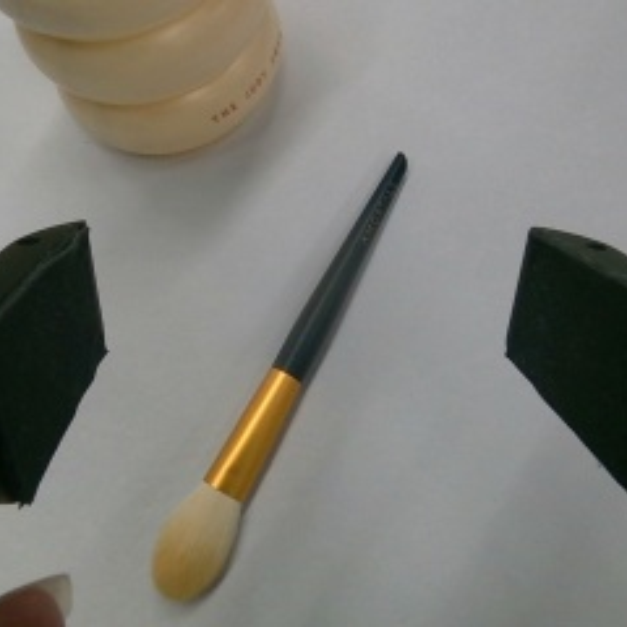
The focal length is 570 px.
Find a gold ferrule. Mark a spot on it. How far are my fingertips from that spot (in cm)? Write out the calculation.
Where the fingertips would meet: at (299, 289), depth ≈ 10.8 cm
Gold ferrule: at (233, 474), depth ≈ 19.2 cm
Forward = object depth − fingertip depth = 19.2 − 10.8 = 8.4 cm
Right of the fingertips ≈ -1.8 cm
Down from the fingertips ≈ 5.9 cm
Distance = √(forward² + right² + down²) = √(8.4² + (-1.8)² + 5.9²) = 10.4 cm
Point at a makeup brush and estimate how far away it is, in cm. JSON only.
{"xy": [194, 544], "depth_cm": 18.5}
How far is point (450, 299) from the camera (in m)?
0.214
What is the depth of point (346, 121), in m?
0.249
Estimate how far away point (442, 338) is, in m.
0.209
